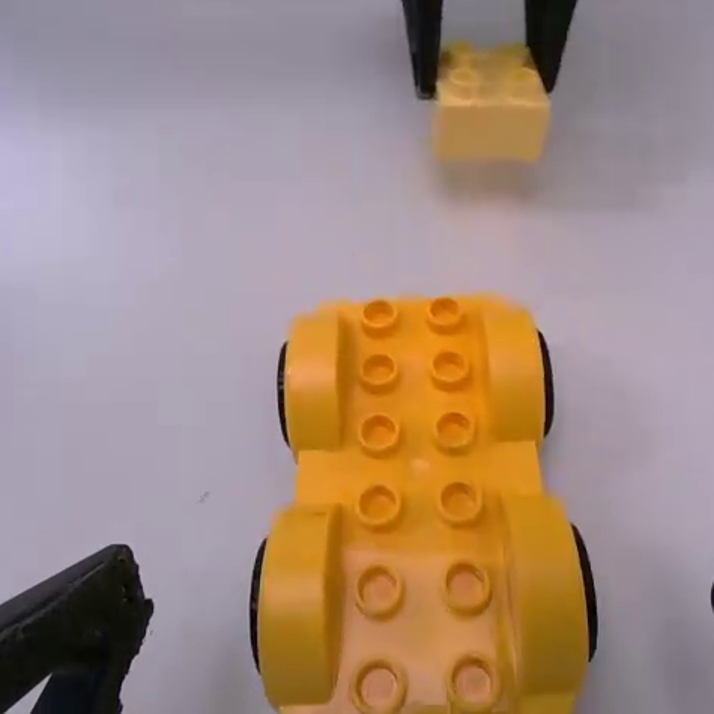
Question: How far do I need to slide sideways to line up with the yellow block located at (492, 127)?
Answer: 19 mm to the right

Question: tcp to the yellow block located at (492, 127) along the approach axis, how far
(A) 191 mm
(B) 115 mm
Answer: B

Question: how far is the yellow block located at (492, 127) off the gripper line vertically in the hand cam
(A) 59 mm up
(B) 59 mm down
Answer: A

